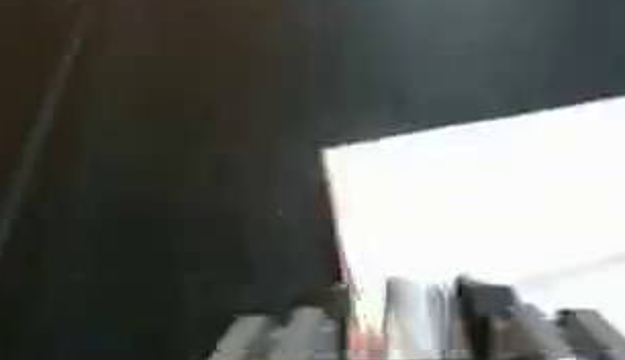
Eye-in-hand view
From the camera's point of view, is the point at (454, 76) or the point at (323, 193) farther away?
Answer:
the point at (454, 76)
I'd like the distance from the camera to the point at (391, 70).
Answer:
15.6 inches
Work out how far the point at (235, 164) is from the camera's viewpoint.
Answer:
14.0 inches
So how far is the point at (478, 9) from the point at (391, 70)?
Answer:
3.4 inches
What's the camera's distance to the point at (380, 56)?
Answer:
16.1 inches
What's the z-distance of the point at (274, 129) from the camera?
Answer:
14.7 inches
